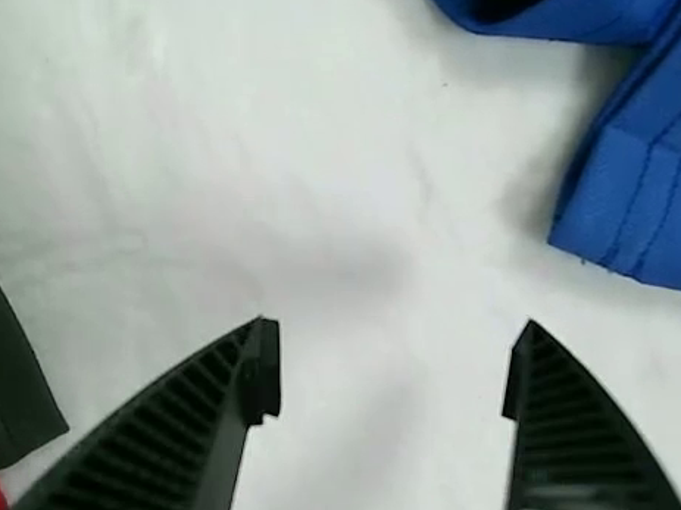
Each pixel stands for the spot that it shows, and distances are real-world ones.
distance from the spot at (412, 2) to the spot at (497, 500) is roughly 12 cm
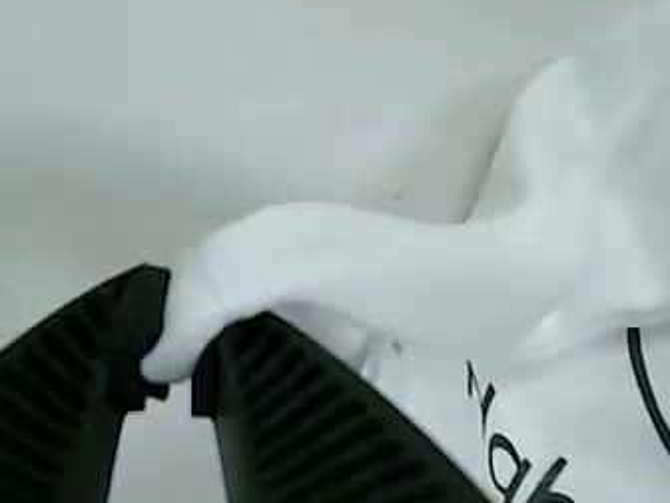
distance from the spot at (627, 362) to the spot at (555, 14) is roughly 8 cm
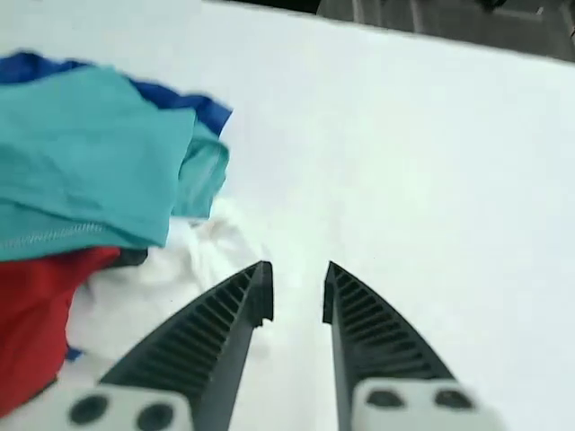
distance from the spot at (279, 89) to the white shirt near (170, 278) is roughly 21 cm
